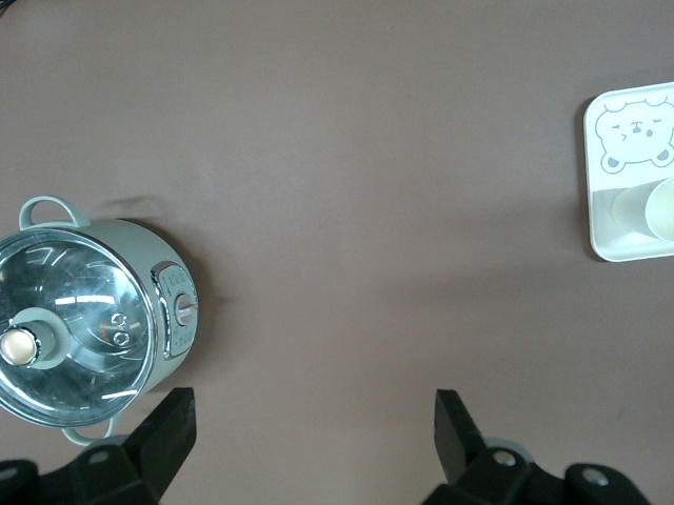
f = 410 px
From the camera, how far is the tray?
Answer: 0.538 metres
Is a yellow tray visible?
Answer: no
